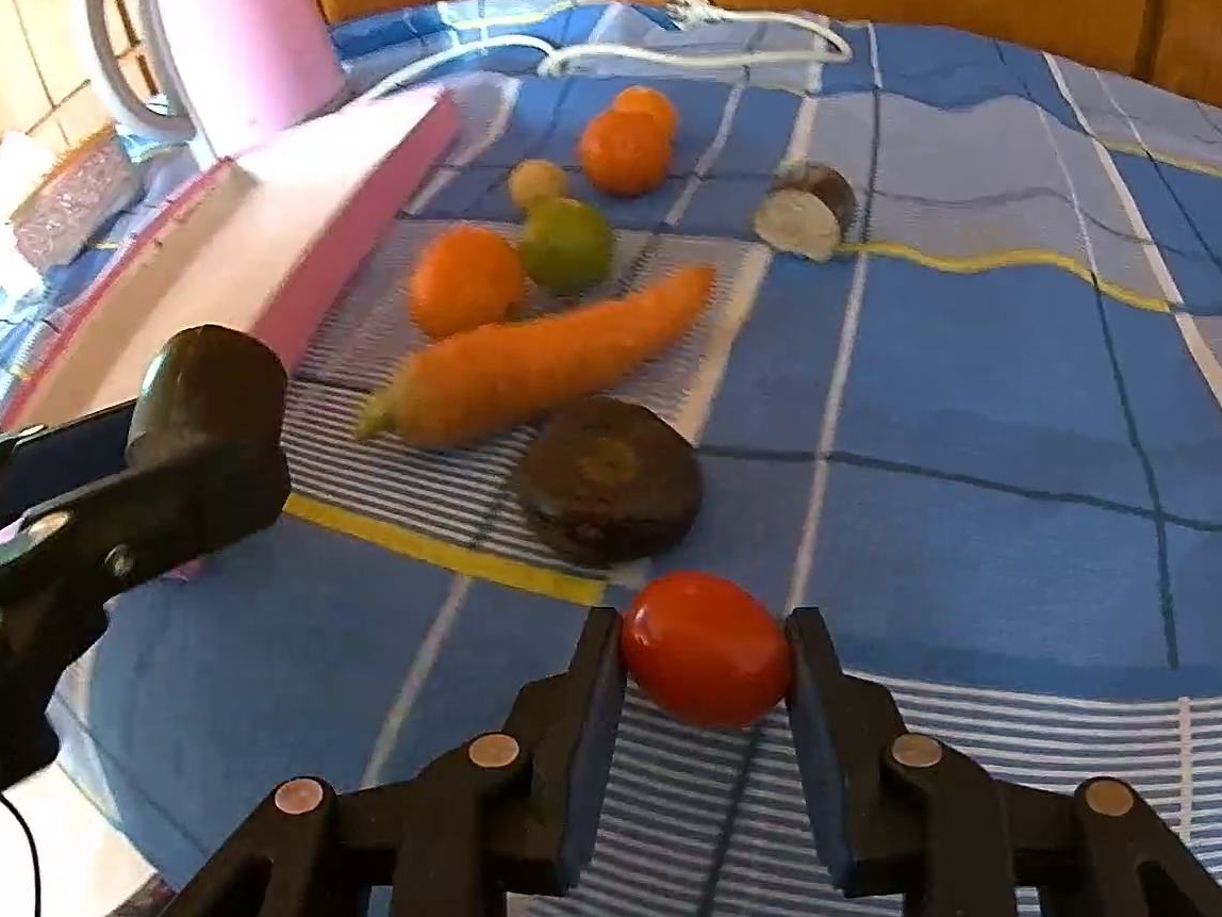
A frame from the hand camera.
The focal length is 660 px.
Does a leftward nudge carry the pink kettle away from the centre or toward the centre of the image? away from the centre
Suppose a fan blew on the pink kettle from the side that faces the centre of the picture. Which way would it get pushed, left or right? left
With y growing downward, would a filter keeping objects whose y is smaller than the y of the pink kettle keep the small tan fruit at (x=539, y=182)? no
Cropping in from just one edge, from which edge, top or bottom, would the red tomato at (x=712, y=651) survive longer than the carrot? top
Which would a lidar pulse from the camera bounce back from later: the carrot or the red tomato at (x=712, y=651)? the carrot
